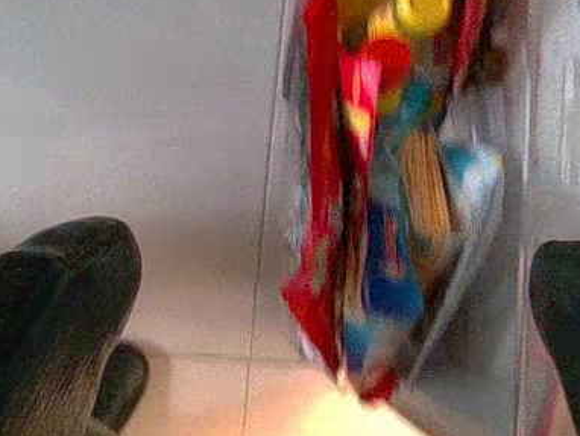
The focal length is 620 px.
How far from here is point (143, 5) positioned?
0.603m

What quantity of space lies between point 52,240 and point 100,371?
0.071 ft

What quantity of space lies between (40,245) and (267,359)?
0.580 meters

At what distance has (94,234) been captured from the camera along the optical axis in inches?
3.42

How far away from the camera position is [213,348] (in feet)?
2.075

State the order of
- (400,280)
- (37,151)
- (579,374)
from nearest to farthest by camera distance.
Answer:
(579,374) < (400,280) < (37,151)

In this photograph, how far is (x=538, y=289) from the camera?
0.325ft

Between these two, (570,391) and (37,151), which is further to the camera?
(37,151)

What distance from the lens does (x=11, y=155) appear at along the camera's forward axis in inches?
23.49

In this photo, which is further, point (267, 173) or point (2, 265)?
point (267, 173)

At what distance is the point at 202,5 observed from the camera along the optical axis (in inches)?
24.03

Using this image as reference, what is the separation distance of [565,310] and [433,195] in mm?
189

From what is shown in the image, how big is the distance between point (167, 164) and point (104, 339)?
539 mm

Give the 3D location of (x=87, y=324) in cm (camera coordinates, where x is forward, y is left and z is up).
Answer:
(8.0, 2.6, -1.4)

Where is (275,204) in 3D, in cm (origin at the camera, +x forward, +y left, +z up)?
(63.1, 1.5, 1.4)

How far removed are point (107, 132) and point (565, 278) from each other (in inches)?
22.37

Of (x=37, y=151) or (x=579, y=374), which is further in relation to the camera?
(x=37, y=151)

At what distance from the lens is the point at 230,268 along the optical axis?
0.632 metres

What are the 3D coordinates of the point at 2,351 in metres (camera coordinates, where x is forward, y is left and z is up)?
(0.062, 0.029, -0.013)

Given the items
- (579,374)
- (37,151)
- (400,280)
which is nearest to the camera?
(579,374)

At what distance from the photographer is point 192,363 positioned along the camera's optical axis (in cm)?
63.0

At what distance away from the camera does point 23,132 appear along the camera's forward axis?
1.958 feet

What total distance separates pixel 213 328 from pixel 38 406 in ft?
1.890
